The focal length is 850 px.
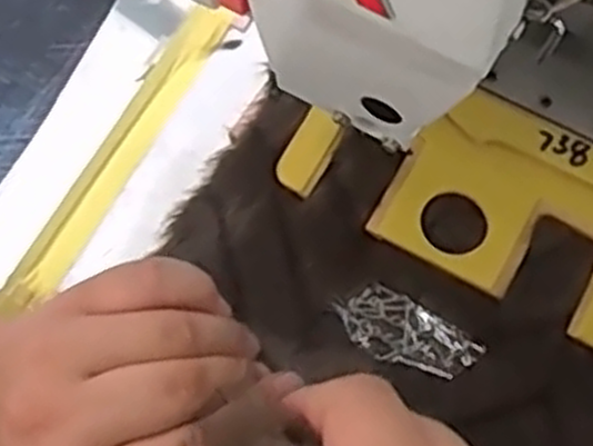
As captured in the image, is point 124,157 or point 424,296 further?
point 124,157

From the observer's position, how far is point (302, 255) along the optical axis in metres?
0.419

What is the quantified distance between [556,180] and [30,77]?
286mm

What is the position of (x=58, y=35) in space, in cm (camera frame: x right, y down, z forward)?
(-13.4, -10.6, 47.6)

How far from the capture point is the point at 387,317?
41.4cm

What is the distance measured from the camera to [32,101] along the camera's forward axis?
1.520 ft

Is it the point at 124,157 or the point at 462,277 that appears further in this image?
the point at 124,157

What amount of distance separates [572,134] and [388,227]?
10.3cm

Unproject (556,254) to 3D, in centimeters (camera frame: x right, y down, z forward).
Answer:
(12.5, 1.5, 41.4)

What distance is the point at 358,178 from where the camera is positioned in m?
0.429

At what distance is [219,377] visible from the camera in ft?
0.927

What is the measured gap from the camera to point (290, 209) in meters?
0.426

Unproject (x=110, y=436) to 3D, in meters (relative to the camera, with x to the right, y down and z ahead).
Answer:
(-0.058, 0.066, 0.268)

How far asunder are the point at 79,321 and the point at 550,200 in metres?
0.245

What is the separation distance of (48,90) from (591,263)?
0.297 m

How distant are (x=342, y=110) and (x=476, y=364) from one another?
134 millimetres

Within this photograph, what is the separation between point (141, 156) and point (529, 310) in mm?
214

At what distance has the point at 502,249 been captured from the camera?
41.5cm

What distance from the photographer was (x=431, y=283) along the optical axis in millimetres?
413

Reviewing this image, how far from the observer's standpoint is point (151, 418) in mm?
270
